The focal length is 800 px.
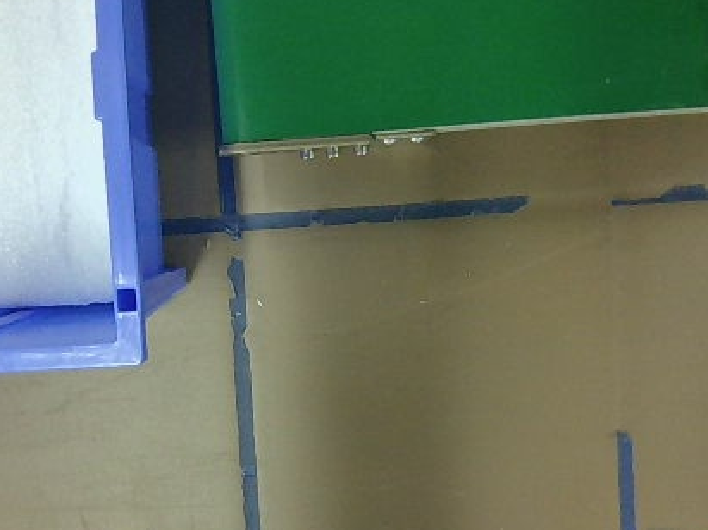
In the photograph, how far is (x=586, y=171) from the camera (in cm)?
50.0

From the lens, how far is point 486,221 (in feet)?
1.633

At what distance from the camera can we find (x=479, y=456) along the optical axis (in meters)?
0.507

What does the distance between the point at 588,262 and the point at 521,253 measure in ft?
0.141

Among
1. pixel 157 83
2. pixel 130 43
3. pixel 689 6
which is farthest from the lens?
pixel 157 83

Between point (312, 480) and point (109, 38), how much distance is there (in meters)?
0.292

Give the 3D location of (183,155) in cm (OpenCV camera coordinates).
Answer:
(-10.4, -6.7, 48.3)

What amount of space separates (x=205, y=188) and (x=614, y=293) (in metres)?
0.263

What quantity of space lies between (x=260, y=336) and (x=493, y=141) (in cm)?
18.8

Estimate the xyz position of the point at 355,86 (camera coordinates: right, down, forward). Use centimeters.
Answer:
(0.1, -9.4, 41.8)

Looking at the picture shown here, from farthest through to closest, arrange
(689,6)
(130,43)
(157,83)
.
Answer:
(157,83) → (689,6) → (130,43)

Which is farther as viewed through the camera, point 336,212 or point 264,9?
point 336,212

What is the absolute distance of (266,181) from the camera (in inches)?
19.18

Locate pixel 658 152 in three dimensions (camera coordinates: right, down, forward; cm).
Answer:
(19.0, -7.0, 50.3)

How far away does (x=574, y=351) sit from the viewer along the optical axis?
50.7 cm

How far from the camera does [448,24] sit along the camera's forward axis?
420mm

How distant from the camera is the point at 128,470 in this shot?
493mm

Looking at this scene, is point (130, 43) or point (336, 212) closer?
point (130, 43)

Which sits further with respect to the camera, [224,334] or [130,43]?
[224,334]

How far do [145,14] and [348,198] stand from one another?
6.45 inches

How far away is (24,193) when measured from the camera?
446 mm

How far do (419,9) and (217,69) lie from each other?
0.110 metres

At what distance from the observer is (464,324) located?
501 millimetres
